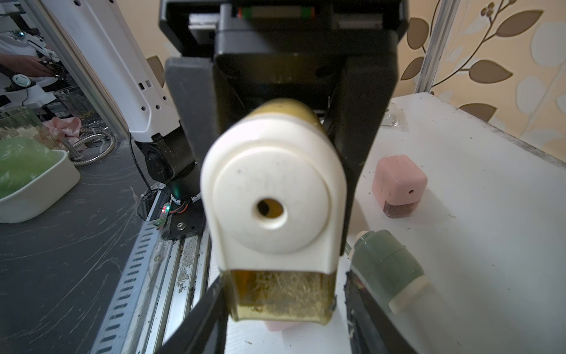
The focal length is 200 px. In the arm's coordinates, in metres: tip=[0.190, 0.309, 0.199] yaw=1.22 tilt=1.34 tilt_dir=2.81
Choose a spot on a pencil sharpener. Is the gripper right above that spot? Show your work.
Pencil sharpener: pixel (272, 196)
Spot straight below the gripper: (289, 287)
Error right in the picture: about 0.001 m
Error up in the picture: about -0.003 m
Picture right, in the arm's axes = (cos(yaw), sin(yaw)) = (cos(1.22), sin(1.22)) = (0.344, 0.939)
Picture up, in the arm's axes = (-sin(yaw), cos(yaw)) = (-0.939, 0.344)
Move = error right * picture right + error up * picture up = 0.001 * (0.344, 0.939) + (-0.003) * (-0.939, 0.344) = (0.003, 0.000) m
Goal = tip + move = (0.190, 0.309) + (0.003, 0.000) = (0.193, 0.309) m
Distance to move = sqrt(0.003^2 + 0.000^2) = 0.003 m
Lined up (within 0.02 m)? 0.003 < 0.02, so yes
